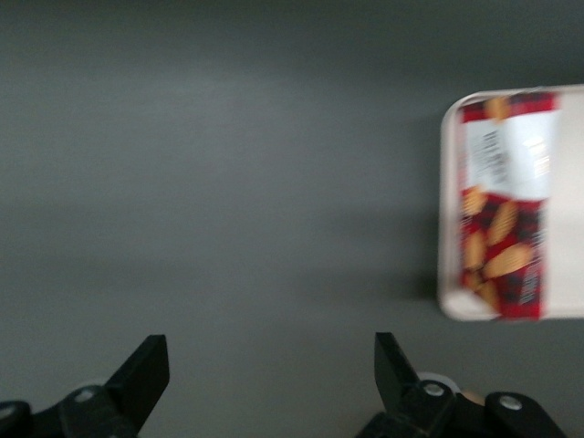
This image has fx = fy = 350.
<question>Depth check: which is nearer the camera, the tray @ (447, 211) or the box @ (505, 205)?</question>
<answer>the box</answer>
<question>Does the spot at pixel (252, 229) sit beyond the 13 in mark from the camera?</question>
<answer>yep</answer>
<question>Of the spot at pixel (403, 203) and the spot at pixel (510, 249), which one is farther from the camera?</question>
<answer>the spot at pixel (403, 203)</answer>
